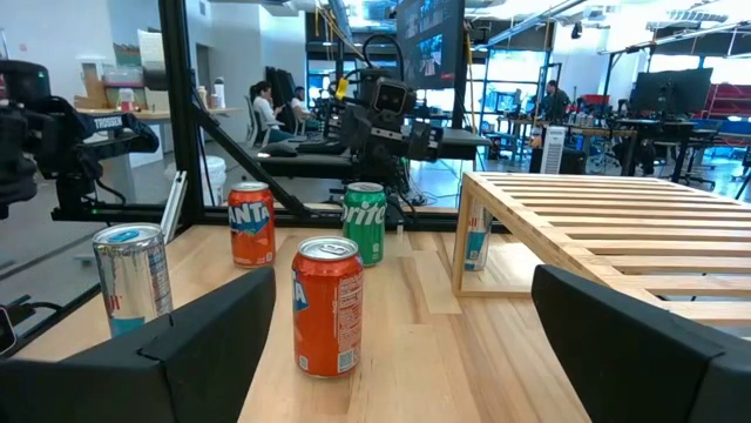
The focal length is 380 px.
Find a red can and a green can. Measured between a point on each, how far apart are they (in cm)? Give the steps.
Red can: at (326, 263), depth ≈ 32.2 cm
Green can: at (364, 215), depth ≈ 56.3 cm
Offset across the image ≈ 4.8 cm
Depth offset = 56.3 − 32.2 = 24.1 cm
Straight-line distance = √(offset across the image² + depth offset²) = √(4.8² + 24.1²) = 24.6 cm
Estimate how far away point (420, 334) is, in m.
0.431
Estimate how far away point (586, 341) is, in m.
0.084
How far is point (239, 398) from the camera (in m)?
0.085
